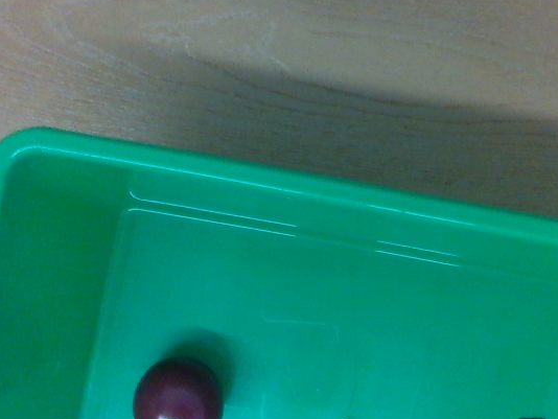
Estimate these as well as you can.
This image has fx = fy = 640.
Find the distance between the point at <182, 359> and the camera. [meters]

Approx. 0.396 m

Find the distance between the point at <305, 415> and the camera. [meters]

Approx. 0.419 m

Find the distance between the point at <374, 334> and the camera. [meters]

Approx. 0.418 m

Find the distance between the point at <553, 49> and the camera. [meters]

Approx. 0.419 m

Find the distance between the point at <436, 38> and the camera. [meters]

Approx. 0.422 m

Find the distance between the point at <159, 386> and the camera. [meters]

Approx. 0.373 m

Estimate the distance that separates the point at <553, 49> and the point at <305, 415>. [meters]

Approx. 0.291 m

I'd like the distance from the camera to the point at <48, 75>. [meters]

Approx. 0.430 m

